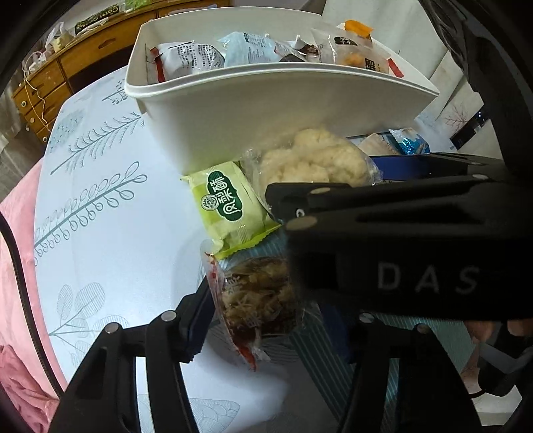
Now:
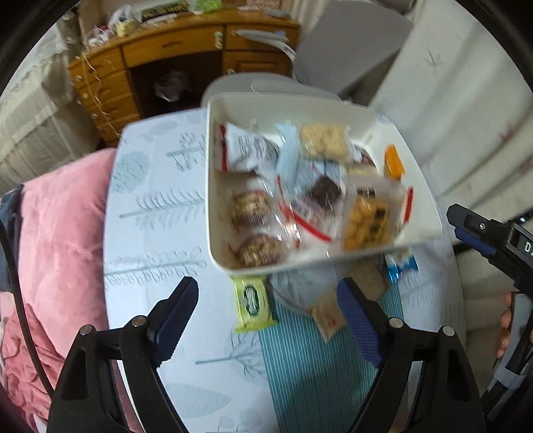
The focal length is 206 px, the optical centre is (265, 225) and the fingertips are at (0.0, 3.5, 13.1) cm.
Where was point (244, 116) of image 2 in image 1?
[181, 37]
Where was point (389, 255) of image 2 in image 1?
[395, 131]
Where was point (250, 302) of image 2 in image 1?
[222, 198]
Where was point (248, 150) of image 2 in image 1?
[190, 59]
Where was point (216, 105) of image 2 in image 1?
[146, 29]
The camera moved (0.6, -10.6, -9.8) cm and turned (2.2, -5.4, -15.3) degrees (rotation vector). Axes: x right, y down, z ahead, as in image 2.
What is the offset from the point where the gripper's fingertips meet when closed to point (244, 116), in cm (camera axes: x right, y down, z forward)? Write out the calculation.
Match in image 1: (181, 37)
Lens distortion: too large to triangulate
Depth by eye ~ 29.2 cm
Right of the camera ~ -3.4 cm
Down from the camera ~ -17.4 cm
Offset = (right, down, depth) - fingertips = (-3.4, -17.4, 29.2) - (0.0, 3.5, 13.1) = (-3.4, -20.9, 16.1) cm
Is that point where the fingertips would close? no
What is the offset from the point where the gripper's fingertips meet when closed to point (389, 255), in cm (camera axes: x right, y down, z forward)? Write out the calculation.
Match in image 1: (395, 131)
Lens distortion: too large to triangulate
Depth by eye ~ 27.2 cm
Right of the camera ~ 19.2 cm
Down from the camera ~ 4.5 cm
Offset = (right, down, depth) - fingertips = (19.2, 4.5, 27.2) - (0.0, 3.5, 13.1) = (19.2, 1.0, 14.1) cm
Is that point where the fingertips would close? no
